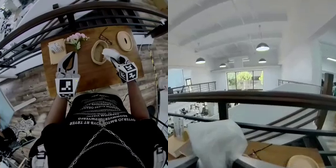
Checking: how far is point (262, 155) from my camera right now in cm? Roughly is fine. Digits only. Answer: 38
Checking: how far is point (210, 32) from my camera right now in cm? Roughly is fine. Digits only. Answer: 368
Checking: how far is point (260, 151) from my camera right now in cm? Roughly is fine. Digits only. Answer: 41
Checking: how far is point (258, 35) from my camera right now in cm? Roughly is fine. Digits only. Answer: 483
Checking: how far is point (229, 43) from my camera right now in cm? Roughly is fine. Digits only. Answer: 494
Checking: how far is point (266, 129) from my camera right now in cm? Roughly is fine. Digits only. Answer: 53
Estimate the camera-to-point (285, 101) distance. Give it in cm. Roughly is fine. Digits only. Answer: 47
